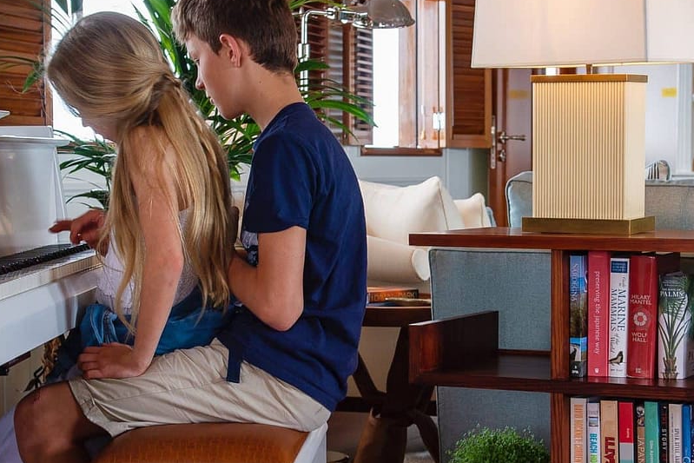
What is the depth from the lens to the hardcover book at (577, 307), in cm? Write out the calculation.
Opposite edges: (578, 252), (578, 378)
Actual size parallel to the image plane ≈ 26.0 cm
Size in pixels = 378 − 252 = 126 px
Focal length ≈ 1460 px
Distance from the camera = focal length × actual size / size in pixels = 1460 × 26.0 / 126 = 301.3 cm
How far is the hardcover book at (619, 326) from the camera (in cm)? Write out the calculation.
Opposite edges: (619, 256), (617, 381)
Actual size parallel to the image plane ≈ 25.4 cm
Size in pixels = √((619 − 617)² + (381 − 256)²) = 125 px
Distance from the camera = focal length × actual size / size in pixels = 1460 × 25.4 / 125 = 296.7 cm
